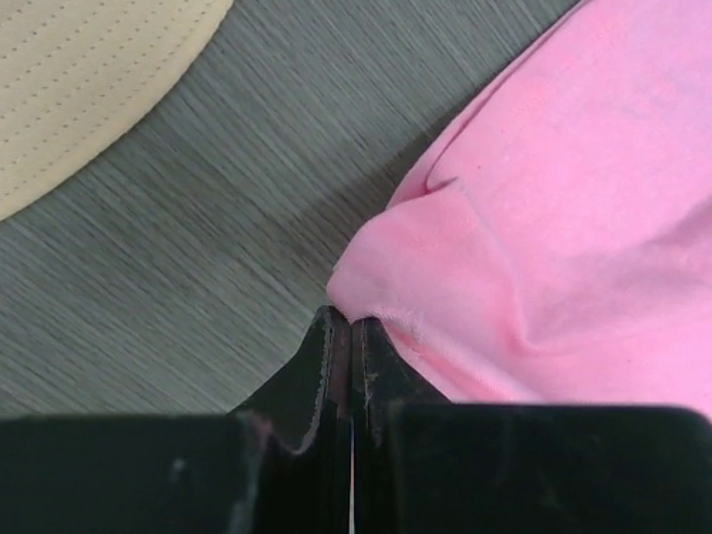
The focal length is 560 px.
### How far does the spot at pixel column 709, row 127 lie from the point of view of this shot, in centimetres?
25.3

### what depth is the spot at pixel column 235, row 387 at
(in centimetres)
20.7

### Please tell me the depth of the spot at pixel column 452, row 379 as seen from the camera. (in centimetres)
21.7

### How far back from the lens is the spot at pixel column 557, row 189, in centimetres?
23.1

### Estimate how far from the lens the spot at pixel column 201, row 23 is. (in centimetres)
18.2

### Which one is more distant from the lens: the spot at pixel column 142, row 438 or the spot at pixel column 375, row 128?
spot at pixel column 375, row 128

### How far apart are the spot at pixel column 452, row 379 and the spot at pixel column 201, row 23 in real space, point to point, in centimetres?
15.6

